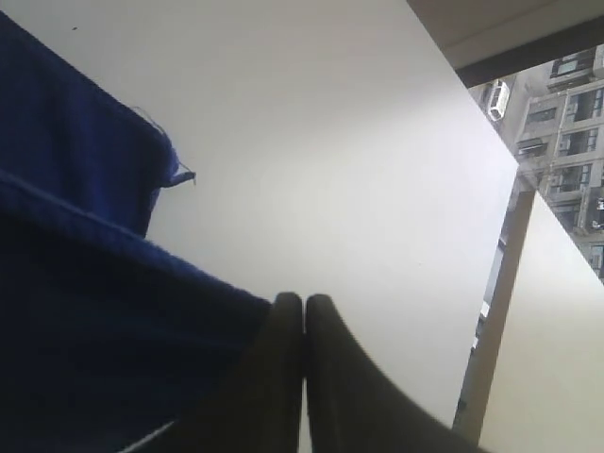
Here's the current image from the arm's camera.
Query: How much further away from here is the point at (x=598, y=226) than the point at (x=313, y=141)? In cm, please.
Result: Around 213.2 cm.
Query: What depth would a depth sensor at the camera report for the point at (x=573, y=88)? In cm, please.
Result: Around 293.4 cm.
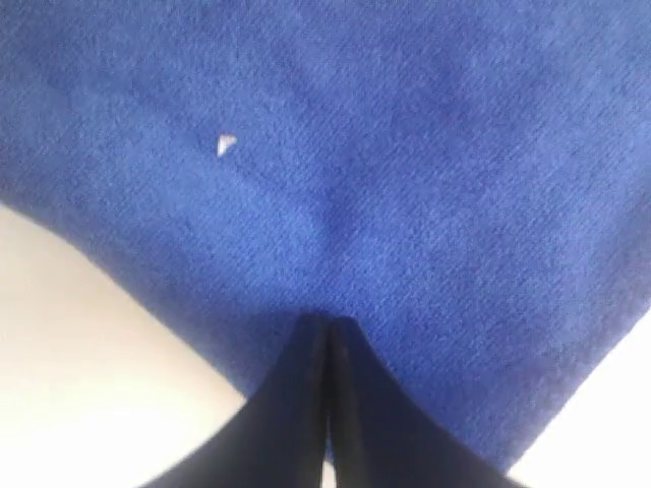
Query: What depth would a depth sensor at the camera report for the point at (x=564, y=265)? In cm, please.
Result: Around 11.6 cm.
